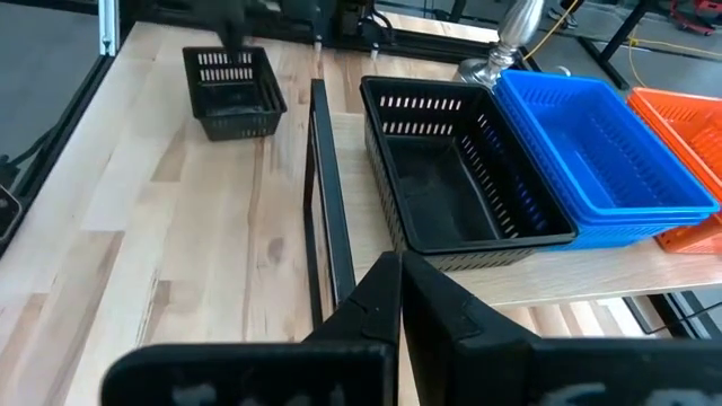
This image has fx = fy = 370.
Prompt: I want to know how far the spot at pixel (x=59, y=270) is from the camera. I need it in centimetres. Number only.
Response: 35.0

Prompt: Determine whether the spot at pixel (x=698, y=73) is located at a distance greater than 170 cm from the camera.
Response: yes

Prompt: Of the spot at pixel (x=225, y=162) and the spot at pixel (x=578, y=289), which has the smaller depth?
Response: spot at pixel (x=578, y=289)

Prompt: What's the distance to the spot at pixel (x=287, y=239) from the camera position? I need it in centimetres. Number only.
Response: 42.6

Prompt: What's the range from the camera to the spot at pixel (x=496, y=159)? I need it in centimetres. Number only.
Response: 29.7

